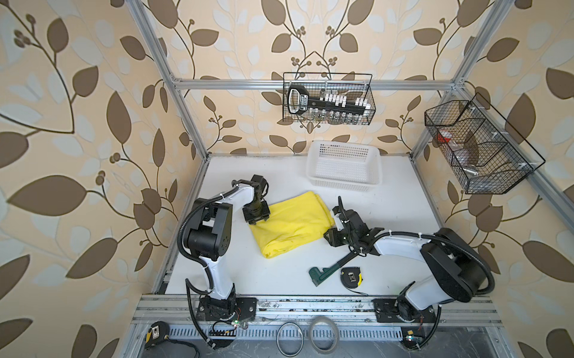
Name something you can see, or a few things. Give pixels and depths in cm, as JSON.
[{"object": "white plastic basket", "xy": [337, 164], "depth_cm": 118.3}]
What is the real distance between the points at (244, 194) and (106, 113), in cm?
46.1
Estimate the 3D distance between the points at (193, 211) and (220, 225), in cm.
7.0
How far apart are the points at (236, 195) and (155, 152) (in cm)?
45.6
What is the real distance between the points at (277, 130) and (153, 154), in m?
0.560
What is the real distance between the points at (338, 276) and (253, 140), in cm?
78.3
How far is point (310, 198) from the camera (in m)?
0.994
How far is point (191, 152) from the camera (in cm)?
115.4
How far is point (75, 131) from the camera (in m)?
0.548
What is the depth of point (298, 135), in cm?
116.0
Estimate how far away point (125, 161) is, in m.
0.708
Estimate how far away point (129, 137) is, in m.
0.724
